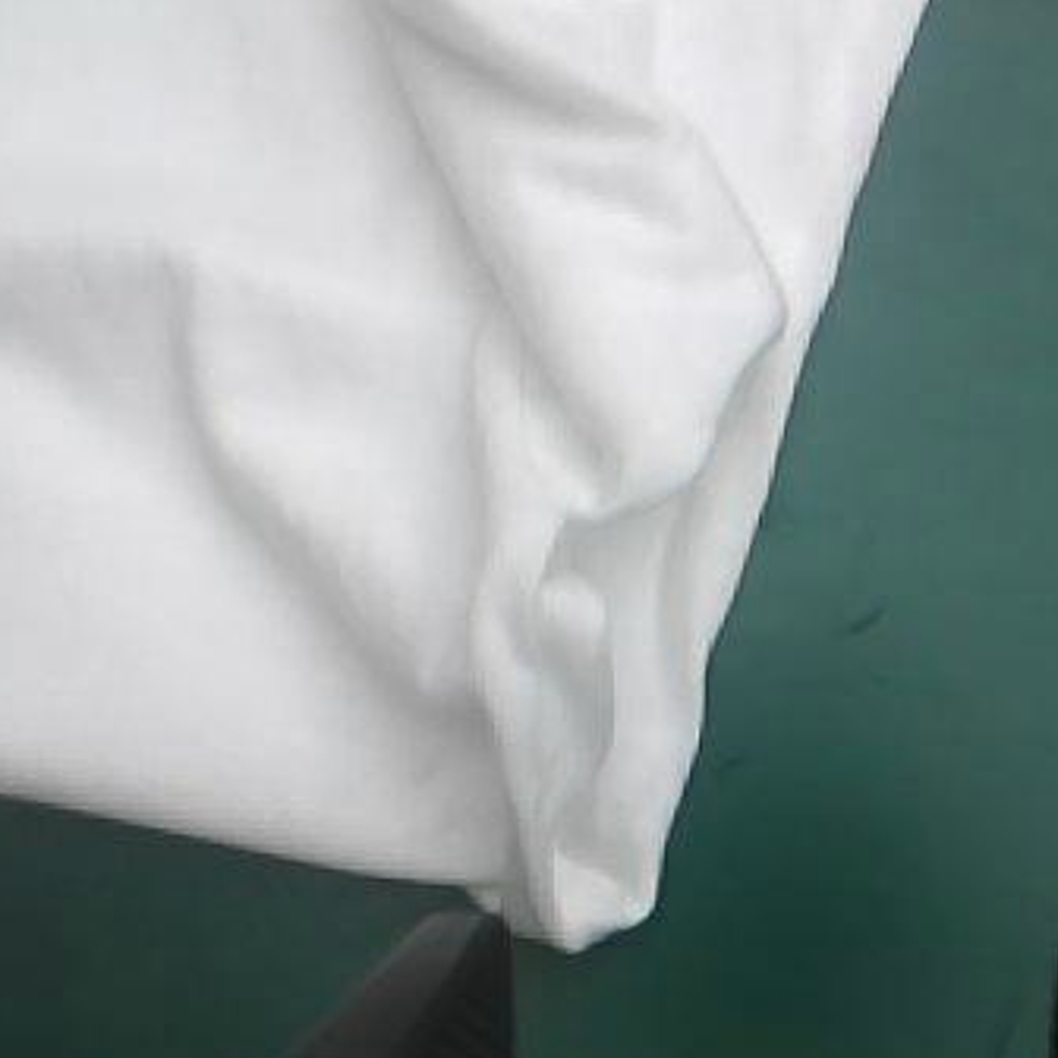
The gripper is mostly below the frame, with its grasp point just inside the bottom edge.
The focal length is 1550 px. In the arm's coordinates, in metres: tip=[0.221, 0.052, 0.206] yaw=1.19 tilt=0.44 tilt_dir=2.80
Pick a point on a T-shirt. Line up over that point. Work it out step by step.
T-shirt: pixel (288, 332)
Where the gripper would land: (784, 886)
Offset right in the image ≈ -0.080 m
Offset up in the image ≈ 0.086 m
Image right, in the arm's axes = (cos(yaw), sin(yaw)) = (cos(1.19), sin(1.19)) = (0.372, 0.928)
Image up, in the arm's axes = (-sin(yaw), cos(yaw)) = (-0.928, 0.372)
Move = offset right × image right + offset up × image up = -0.080 × (0.372, 0.928) + 0.086 × (-0.928, 0.372) = (-0.110, -0.042) m
Goal = tip + move = (0.221, 0.052) + (-0.110, -0.042) = (0.111, 0.010) m
Distance to move = √((-0.110)² + (-0.042)²) = 0.118 m
Lined up before moving (within 0.02 m)? 0.118 ≥ 0.02, so no
